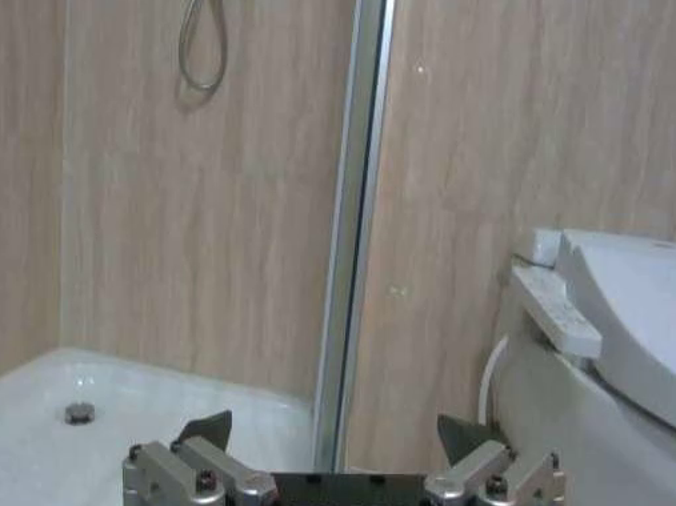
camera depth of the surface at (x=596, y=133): 115.7 centimetres
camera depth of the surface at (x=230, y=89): 116.5 centimetres
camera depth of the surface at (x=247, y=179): 117.7 centimetres
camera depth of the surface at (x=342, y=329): 80.4 centimetres
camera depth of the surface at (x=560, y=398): 78.9 centimetres
